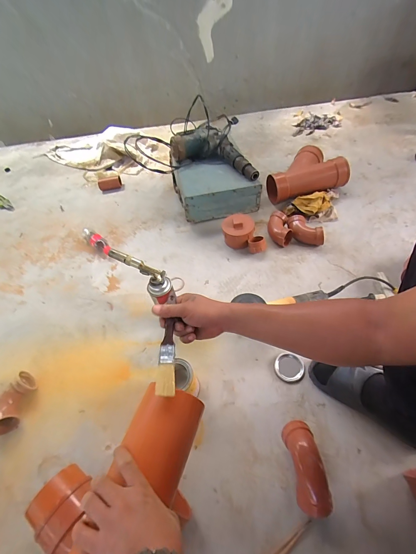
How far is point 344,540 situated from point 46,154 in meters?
2.01

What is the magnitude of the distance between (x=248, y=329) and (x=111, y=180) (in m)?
1.10

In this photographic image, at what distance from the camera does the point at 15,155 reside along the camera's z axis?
1609 millimetres

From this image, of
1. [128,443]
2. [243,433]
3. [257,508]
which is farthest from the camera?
[243,433]

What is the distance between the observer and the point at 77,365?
2.427ft

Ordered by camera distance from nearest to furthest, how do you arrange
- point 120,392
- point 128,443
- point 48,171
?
point 128,443 → point 120,392 → point 48,171

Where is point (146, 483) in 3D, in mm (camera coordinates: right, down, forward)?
(-78, 261, 335)

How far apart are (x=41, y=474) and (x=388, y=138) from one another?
1.61m

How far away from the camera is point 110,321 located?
0.82 meters

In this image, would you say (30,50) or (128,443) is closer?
(128,443)

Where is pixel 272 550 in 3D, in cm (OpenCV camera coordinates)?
(11.5, 48.9, 47.4)

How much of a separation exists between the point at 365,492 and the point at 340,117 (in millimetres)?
1394

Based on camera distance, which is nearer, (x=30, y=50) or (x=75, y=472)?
(x=75, y=472)

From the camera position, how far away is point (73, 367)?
0.74 metres

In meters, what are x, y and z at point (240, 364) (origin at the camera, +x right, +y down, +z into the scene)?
(0.084, 0.229, 0.693)

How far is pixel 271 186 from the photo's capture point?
101.0 centimetres

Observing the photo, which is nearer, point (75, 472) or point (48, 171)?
point (75, 472)

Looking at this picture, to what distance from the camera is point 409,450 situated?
0.53 meters

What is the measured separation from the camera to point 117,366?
72.8cm

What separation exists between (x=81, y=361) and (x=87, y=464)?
25.4 centimetres

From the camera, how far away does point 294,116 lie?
133.8 centimetres

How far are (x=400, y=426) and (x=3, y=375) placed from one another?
960 mm

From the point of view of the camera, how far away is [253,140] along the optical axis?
1.33 meters
